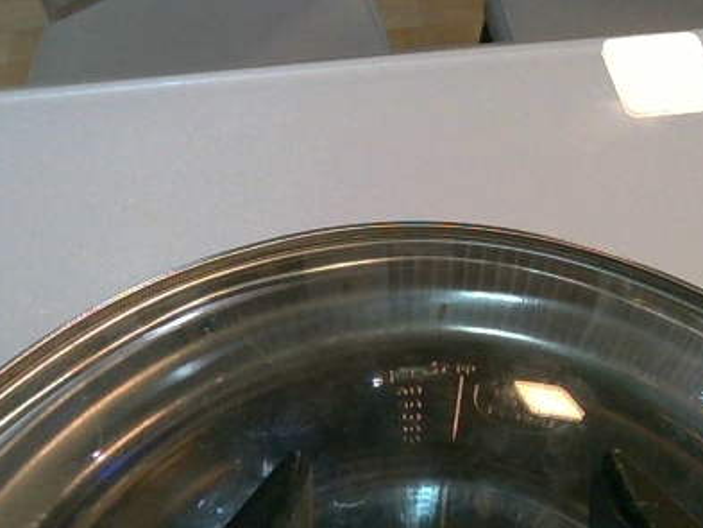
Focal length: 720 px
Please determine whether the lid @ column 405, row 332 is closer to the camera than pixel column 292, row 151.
yes
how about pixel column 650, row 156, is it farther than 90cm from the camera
no
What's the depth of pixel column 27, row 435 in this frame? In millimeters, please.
161
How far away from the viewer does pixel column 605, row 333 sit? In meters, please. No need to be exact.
0.17
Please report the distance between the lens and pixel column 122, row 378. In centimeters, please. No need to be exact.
17
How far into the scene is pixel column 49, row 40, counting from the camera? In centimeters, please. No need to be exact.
101
